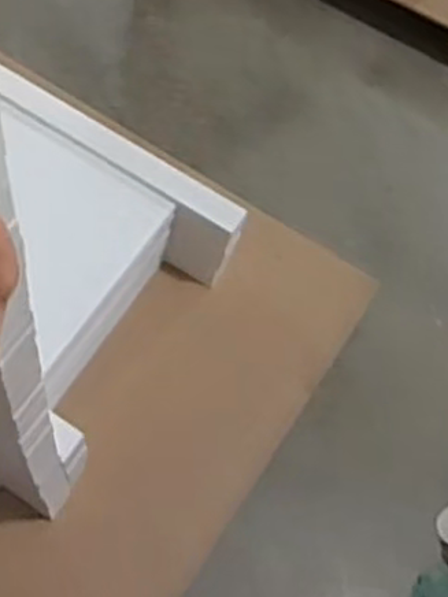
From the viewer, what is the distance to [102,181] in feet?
4.394

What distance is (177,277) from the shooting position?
1470 millimetres

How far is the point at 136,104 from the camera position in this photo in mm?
1838

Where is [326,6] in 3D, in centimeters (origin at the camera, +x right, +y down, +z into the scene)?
(22.7, -64.6, 197.9)

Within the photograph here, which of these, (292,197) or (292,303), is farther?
(292,197)

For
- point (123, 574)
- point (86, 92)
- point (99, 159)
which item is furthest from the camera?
point (86, 92)

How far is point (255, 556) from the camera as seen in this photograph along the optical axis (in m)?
1.453

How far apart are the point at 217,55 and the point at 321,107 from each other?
257mm

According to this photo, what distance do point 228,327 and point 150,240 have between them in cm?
21.3

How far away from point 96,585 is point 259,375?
0.456m

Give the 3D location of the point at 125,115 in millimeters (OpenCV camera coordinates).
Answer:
(-199, -371, 1802)

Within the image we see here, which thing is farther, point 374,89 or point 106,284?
point 374,89

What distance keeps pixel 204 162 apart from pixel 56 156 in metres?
0.552

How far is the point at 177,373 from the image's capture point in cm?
145.9

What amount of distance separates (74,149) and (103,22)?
0.613m

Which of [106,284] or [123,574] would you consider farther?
[106,284]

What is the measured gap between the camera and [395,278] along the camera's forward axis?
1693 millimetres

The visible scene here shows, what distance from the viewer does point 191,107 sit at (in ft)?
6.161

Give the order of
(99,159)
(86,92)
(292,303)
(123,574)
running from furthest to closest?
(86,92), (292,303), (99,159), (123,574)

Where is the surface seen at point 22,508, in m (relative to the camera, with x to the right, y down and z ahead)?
(-0.298, 0.309, 1.342)

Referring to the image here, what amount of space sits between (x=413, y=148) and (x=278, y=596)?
2.820 ft

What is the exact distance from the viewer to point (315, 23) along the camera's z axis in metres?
1.971

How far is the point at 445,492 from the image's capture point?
1527mm
